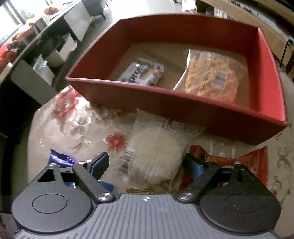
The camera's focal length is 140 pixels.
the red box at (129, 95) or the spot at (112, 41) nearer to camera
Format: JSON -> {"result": "red box at (129, 95)"}
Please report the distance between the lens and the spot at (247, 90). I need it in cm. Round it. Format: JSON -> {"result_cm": 15}
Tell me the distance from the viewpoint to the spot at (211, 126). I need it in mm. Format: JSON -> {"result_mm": 131}
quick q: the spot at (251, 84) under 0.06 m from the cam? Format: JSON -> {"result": false}
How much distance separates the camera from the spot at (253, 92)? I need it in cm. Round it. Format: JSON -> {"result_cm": 15}
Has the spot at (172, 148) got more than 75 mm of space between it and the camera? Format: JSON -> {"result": true}
